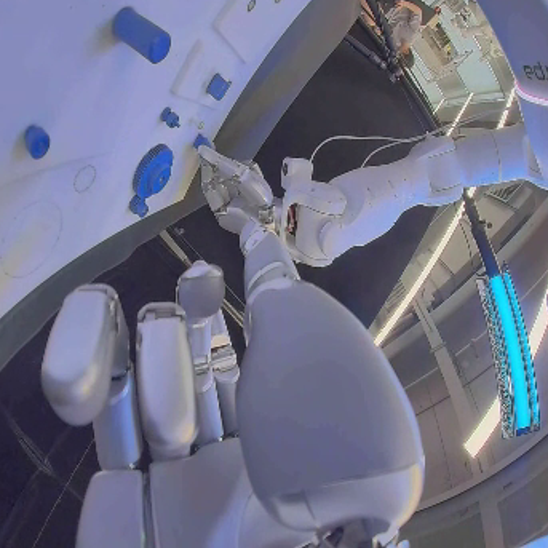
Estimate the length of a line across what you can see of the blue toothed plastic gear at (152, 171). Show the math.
Real size ≈ 7.6 cm
Endpoints: (129, 207), (168, 149)
Size in the image = √((168 − 129)² + (207 − 149)²) = 70 px
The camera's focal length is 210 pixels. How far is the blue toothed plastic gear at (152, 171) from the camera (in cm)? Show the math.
Depth = focal length × real size ÷ size in the image = 210 × 7.6 ÷ 70 = 22.8 cm
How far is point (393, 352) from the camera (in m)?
2.967
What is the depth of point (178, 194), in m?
0.364
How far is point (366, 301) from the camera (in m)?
1.273
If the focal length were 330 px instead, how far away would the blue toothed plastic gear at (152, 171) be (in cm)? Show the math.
Depth = focal length × real size ÷ size in the image = 330 × 7.6 ÷ 70 = 35.8 cm
